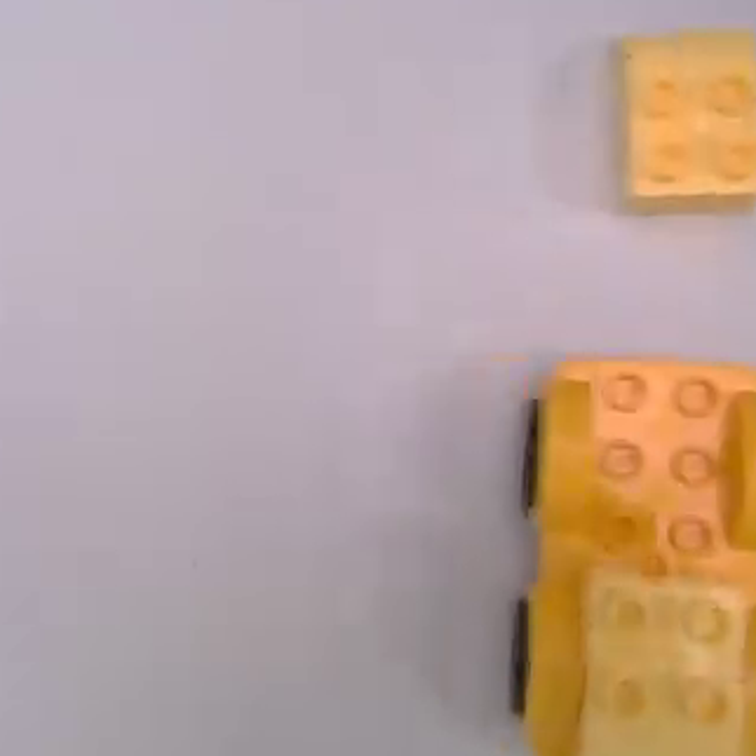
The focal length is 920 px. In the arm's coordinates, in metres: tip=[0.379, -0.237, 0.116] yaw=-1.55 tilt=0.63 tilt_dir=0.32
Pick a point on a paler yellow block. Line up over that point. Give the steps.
Paler yellow block: pixel (663, 689)
Where the gripper would land: (484, 546)
Gap right in the image ≈ 0.038 m
Gap up in the image ≈ -0.025 m
Image right, in the arm's axes = (cos(yaw), sin(yaw)) = (cos(-1.55), sin(-1.55)) = (0.021, -1.000)
Image up, in the arm's axes = (-sin(yaw), cos(yaw)) = (1.000, 0.021)
Move = gap right × image right + gap up × image up = 0.038 × (0.021, -1.000) + (-0.025) × (1.000, 0.021) = (-0.024, -0.039) m
Goal = tip + move = (0.379, -0.237) + (-0.024, -0.039) = (0.355, -0.276) m
Length of the move = √((-0.024)² + (-0.039)²) = 0.046 m
Lined up to begin with (within 0.02 m)? 0.046 ≥ 0.02, so no
